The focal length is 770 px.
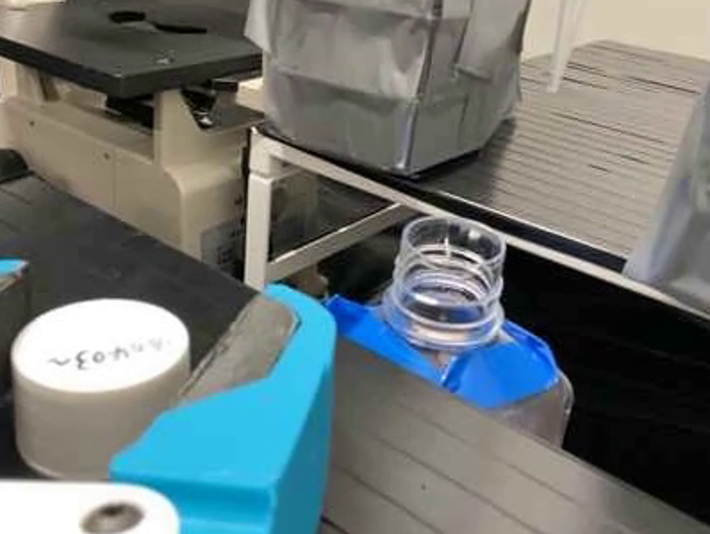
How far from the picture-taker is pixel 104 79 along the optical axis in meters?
0.39

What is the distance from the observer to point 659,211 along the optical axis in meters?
0.26

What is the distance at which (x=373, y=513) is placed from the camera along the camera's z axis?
0.568ft

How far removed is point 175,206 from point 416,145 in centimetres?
15.7

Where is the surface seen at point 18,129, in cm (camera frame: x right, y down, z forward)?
(-22.3, -9.2, 52.1)

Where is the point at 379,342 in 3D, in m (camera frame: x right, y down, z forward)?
(0.008, 0.024, 0.247)

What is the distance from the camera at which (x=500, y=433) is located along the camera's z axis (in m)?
0.20

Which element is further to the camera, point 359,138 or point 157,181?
point 157,181

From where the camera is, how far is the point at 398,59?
1.086ft

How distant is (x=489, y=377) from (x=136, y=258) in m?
0.13

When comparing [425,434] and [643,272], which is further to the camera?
[643,272]

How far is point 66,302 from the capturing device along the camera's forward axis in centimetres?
24.1

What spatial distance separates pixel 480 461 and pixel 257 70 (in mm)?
311

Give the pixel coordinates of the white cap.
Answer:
(99, 379)

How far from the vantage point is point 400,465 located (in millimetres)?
187

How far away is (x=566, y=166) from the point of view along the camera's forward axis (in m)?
0.40

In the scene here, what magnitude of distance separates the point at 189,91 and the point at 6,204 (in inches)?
6.93

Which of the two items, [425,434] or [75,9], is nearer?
[425,434]
